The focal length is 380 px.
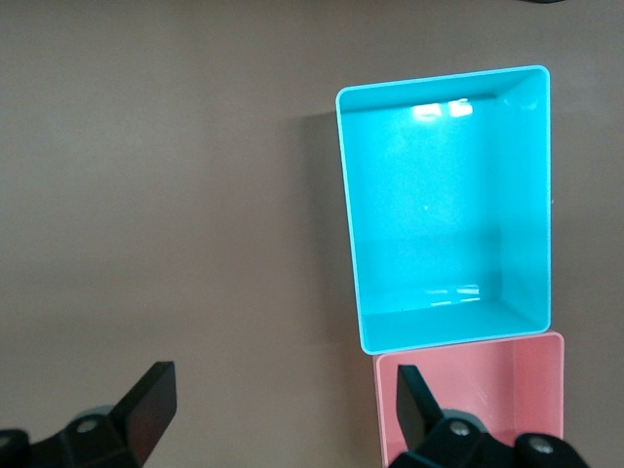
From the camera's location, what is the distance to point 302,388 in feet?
1.916

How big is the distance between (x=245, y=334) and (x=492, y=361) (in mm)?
386

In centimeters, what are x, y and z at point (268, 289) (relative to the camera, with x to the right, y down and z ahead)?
(-6.7, 7.9, 55.5)

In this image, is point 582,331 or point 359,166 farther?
point 582,331

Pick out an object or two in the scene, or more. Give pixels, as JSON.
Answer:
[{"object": "blue bin", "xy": [352, 214]}]

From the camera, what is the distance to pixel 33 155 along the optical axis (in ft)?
1.685

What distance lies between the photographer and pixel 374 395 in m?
0.589

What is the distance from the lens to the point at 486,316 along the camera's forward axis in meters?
0.520

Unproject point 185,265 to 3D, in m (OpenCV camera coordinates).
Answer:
(-0.186, 0.044, 0.546)

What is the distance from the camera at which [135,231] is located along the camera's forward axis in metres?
0.535

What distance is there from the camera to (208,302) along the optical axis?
556 mm

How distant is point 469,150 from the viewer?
1.737 ft

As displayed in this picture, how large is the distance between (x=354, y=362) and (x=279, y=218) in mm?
248

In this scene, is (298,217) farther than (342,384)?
No

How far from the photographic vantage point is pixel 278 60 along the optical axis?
50.1cm

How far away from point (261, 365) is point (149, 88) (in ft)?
1.398

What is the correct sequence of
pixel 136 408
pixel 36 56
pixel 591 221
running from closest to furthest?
pixel 136 408, pixel 36 56, pixel 591 221

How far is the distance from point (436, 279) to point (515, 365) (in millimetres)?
194
